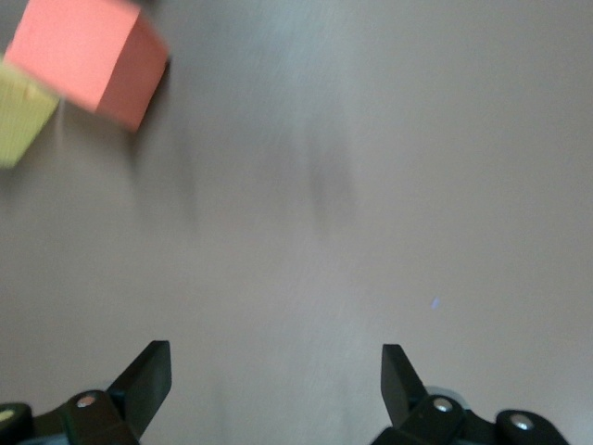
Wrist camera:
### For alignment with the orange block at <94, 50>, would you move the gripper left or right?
left

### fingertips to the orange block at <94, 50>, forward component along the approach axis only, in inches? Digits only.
2.3

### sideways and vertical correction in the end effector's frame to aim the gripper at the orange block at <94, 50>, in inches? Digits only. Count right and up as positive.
(-4.3, 6.3)

